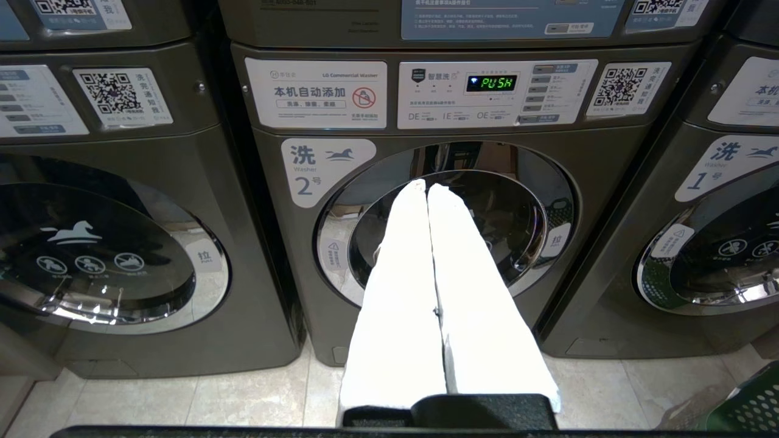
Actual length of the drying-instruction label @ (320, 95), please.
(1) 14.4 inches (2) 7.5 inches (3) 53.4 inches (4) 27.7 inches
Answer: (2) 7.5 inches
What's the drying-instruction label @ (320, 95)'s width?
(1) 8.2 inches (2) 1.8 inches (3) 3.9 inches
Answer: (3) 3.9 inches
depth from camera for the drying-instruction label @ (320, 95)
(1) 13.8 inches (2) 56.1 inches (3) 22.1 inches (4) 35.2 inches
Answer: (3) 22.1 inches
